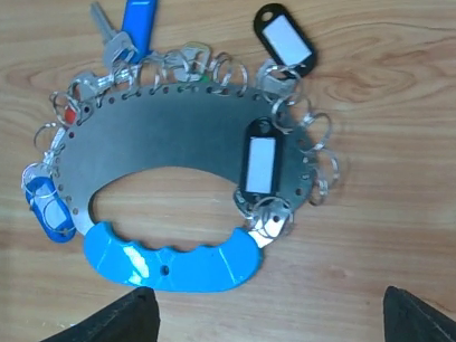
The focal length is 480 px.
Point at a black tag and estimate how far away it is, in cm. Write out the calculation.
Pixel: (281, 36)
Endpoints: (269, 51), (301, 29)
Apparent size = √((301 - 269)² + (51 - 29)²) = 39 px
Real size ≈ 2.1 cm
Depth = focal length × real size / apparent size = 480 × 2.1 / 39 = 25.8 cm
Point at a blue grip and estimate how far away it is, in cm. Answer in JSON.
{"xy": [208, 268], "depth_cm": 27.6}
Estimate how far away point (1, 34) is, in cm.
33.4
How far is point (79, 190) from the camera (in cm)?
30.4
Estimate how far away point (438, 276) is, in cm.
23.9
